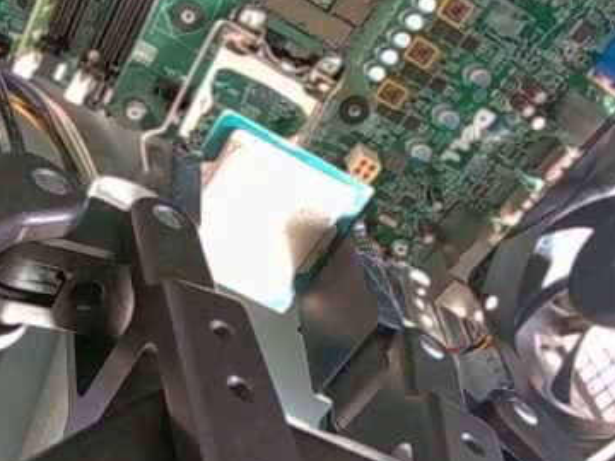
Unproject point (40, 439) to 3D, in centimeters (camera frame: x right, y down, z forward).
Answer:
(-9.7, 7.6, 23.1)

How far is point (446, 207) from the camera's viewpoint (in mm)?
306

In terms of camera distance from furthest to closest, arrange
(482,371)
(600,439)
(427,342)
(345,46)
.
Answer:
(482,371) → (345,46) → (600,439) → (427,342)

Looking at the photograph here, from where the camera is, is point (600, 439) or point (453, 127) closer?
point (600, 439)

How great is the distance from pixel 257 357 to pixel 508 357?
16.4 cm

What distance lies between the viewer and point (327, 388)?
0.440 ft

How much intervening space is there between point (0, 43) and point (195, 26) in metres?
0.075

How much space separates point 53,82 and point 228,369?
200 mm

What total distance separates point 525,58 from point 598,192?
0.062m

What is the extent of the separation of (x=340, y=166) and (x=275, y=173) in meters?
0.147

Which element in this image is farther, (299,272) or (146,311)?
(299,272)

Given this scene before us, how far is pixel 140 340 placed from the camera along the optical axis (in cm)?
8.8

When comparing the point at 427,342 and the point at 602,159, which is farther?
the point at 602,159

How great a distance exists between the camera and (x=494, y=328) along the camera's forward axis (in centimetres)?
24.1

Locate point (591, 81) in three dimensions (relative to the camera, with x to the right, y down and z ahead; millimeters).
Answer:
(108, -57, 279)

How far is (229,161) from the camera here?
143 millimetres

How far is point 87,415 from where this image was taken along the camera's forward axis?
0.096m

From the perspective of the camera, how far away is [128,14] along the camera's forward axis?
24.6cm

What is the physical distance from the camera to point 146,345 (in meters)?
0.087

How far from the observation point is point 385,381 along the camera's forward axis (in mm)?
121

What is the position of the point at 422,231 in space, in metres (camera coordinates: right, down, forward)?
(0.050, 0.001, 0.307)

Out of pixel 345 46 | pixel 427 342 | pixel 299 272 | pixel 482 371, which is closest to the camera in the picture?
pixel 427 342

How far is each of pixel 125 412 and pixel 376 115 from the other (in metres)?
0.223
